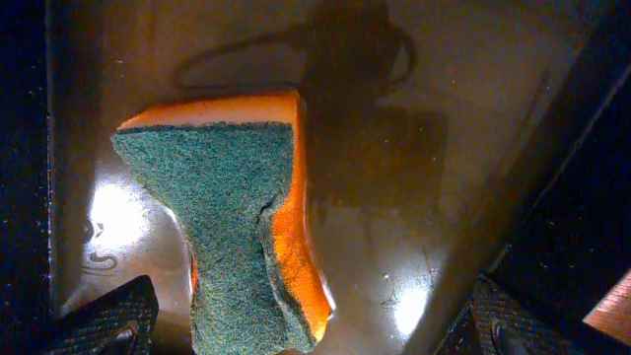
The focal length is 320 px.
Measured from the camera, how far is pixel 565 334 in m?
0.061

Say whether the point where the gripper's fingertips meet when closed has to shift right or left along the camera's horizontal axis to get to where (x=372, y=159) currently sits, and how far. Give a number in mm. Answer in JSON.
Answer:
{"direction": "right", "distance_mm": 21}

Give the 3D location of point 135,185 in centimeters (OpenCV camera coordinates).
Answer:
(-7.2, 0.3, 12.7)

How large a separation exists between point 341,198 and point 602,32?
9.7cm

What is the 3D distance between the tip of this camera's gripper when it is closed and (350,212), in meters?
0.041

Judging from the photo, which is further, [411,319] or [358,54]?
[411,319]

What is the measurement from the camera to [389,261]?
0.442 ft

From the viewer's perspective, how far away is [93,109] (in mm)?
117

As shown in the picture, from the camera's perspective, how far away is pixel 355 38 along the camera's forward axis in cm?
10.2

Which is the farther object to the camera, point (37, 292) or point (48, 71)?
point (37, 292)

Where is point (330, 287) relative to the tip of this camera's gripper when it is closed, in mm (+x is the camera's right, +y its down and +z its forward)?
(7, 14, 46)

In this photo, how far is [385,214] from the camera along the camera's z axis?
125 mm

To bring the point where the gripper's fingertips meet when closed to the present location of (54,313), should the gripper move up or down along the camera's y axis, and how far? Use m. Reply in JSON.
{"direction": "down", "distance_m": 0.030}

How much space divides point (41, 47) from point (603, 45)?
18.2 centimetres

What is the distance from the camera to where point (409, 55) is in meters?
0.102

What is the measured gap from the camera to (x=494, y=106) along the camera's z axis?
0.106 m

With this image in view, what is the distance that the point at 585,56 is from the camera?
0.099m

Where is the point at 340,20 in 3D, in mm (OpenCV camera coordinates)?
(7, -50, 100)

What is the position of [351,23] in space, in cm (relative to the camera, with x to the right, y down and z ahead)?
(1.1, -4.9, 10.0)

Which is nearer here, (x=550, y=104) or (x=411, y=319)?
(x=550, y=104)

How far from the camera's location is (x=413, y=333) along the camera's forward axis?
0.147 metres

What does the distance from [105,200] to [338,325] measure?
0.382 ft

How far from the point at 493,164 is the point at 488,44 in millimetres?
40

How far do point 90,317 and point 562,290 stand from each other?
0.127 meters
